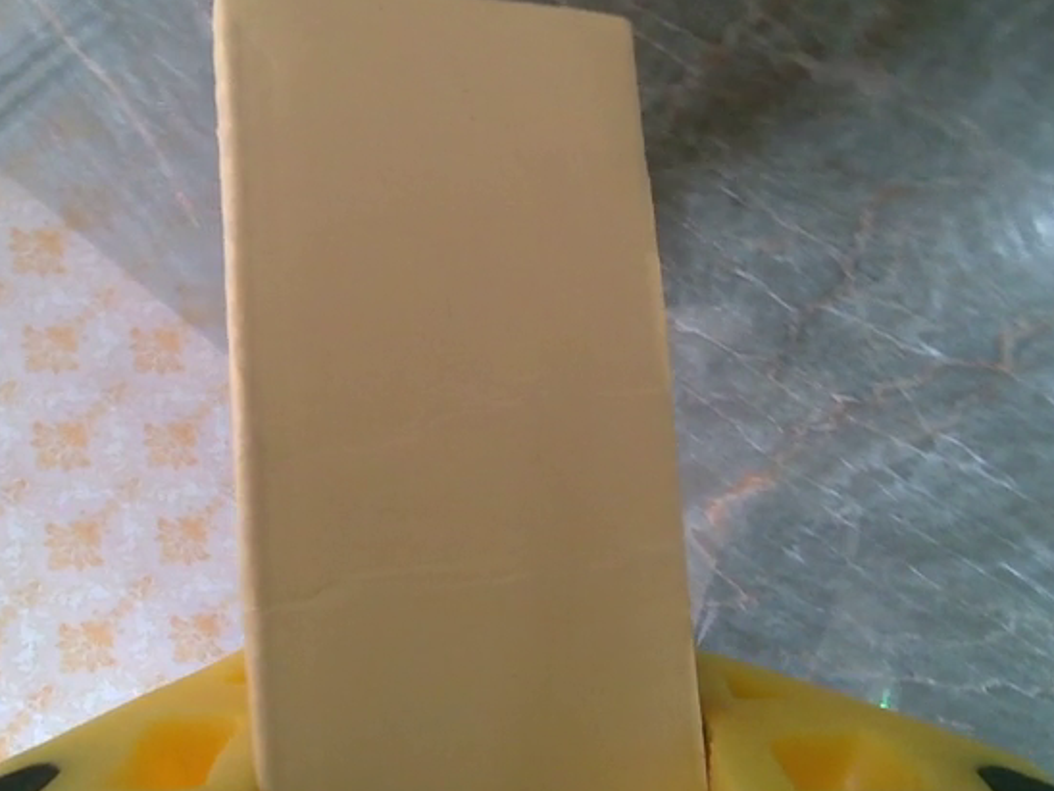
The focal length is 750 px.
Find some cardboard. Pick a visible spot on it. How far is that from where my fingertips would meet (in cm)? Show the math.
Where the fingertips would meet: at (516, 677), depth ~ 9.3 cm
Cardboard: at (470, 607), depth ~ 6.6 cm
Forward = object depth - fingertip depth = 6.6 - 9.3 = -2.7 cm
Right of the fingertips ~ -0.4 cm
Down from the fingertips ~ -1.7 cm
Straight-line distance = sqrt(forward**2 + right**2 + down**2) = sqrt((-2.7)**2 + (-0.4)**2 + (-1.7)**2) = 3.2 cm
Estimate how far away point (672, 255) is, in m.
0.14
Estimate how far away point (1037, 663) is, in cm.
17.0
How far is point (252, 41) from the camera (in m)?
0.07
